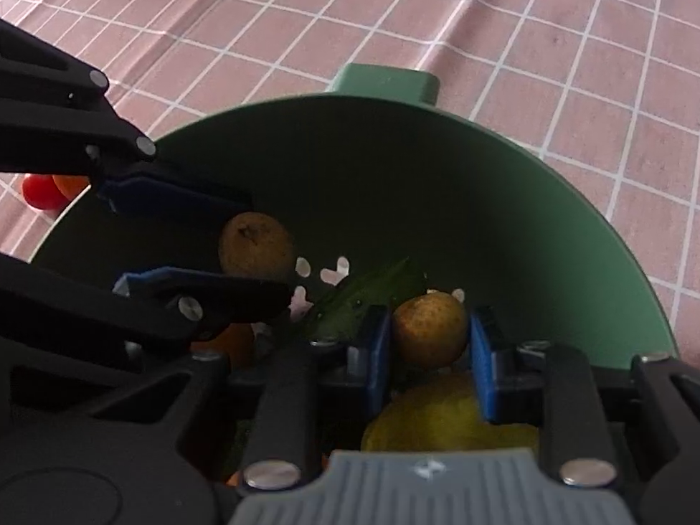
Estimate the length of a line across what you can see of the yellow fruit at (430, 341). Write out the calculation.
Real span ~ 2.0 cm
Opposite edges: (430, 292), (430, 369)
Apparent span = 369 - 292 = 77 px
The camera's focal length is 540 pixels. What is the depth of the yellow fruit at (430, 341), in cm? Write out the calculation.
Depth = focal length * real span / apparent span = 540 * 2.0 / 77 = 14.0 cm
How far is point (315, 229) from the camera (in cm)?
19.9
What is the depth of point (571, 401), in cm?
7.5
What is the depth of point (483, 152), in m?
0.157
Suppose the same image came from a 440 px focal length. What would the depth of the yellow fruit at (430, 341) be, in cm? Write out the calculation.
Depth = focal length * real span / apparent span = 440 * 2.0 / 77 = 11.4 cm
